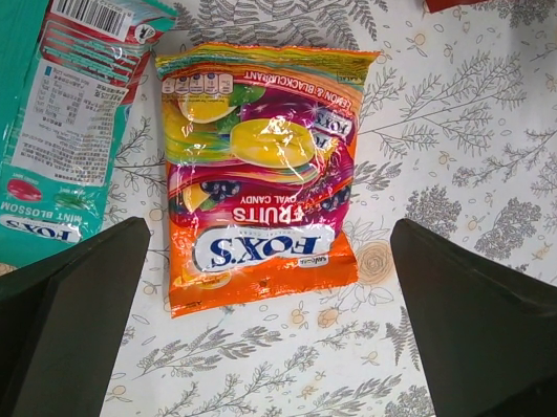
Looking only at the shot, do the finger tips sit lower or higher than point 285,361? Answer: higher
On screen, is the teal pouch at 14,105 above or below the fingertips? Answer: above
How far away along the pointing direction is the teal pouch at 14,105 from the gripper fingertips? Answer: 78 millimetres
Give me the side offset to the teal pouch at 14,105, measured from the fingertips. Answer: 131 millimetres to the left
